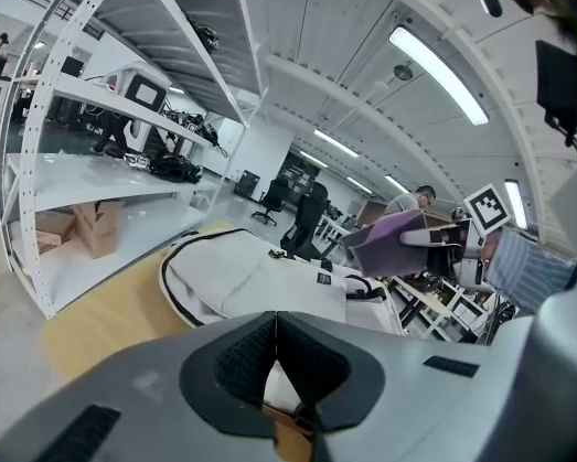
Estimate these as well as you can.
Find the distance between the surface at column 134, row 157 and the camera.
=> 83 cm
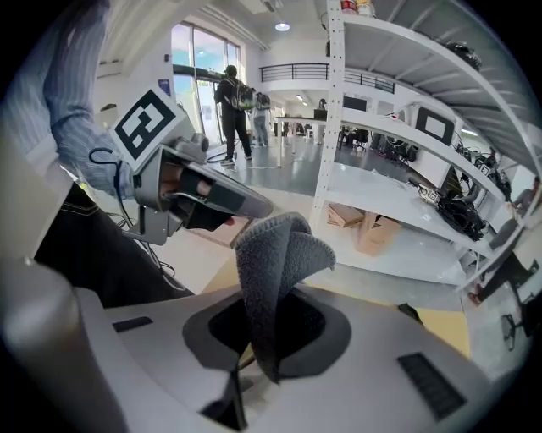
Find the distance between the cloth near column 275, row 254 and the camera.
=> 7 cm
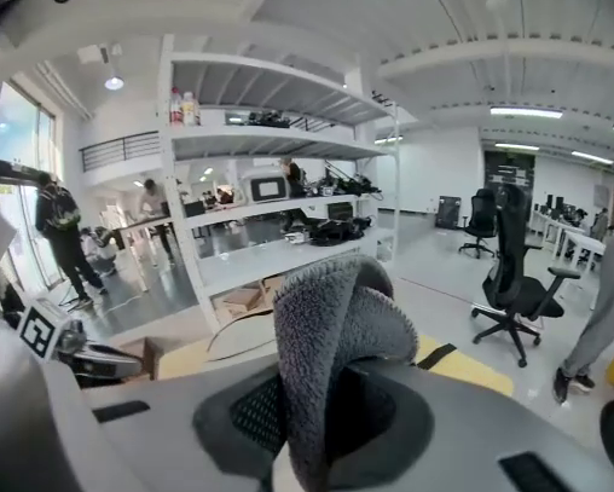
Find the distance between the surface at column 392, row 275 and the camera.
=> 210 cm
